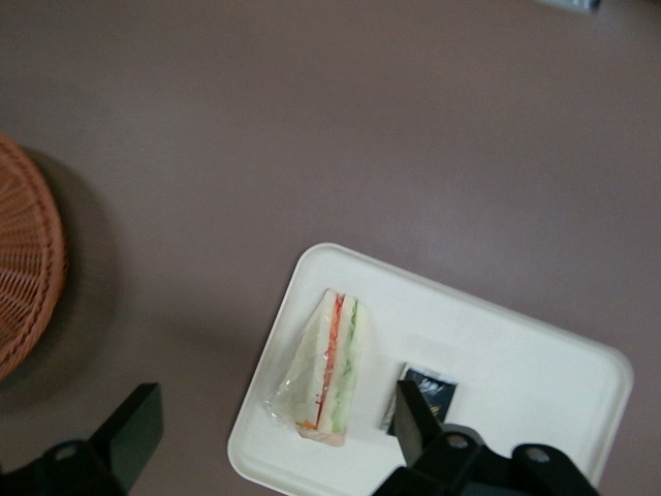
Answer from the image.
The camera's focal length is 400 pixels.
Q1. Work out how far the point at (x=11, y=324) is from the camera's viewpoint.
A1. 416 mm

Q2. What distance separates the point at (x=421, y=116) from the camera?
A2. 438 mm

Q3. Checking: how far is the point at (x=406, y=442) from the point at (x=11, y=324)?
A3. 460 mm

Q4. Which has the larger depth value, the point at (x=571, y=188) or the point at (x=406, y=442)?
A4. the point at (x=571, y=188)

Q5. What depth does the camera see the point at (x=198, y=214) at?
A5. 436 mm

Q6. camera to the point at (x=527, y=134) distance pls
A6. 435 mm

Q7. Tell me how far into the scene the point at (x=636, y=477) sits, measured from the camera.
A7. 419 mm

